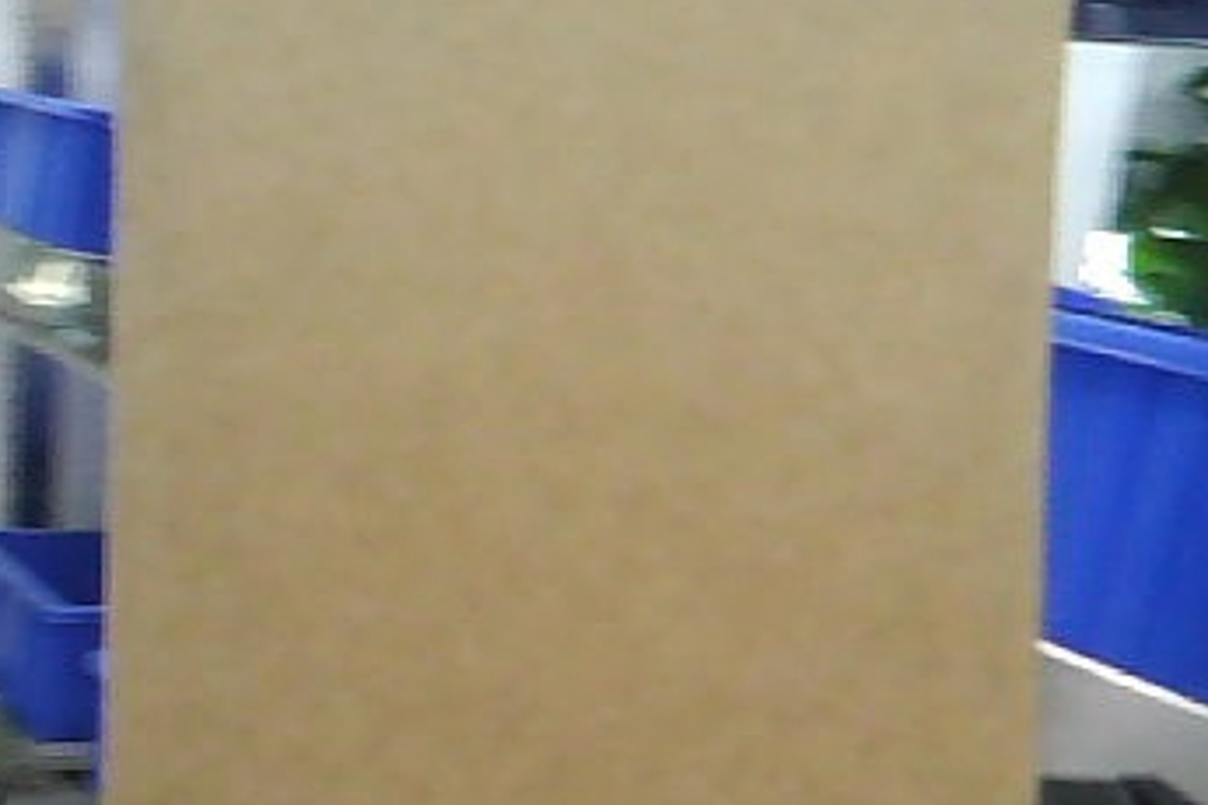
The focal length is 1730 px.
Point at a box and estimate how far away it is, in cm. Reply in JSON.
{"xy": [593, 519], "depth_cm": 8.4}
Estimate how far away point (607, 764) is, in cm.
8.5
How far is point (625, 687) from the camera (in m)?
0.085
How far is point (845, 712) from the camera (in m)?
0.085
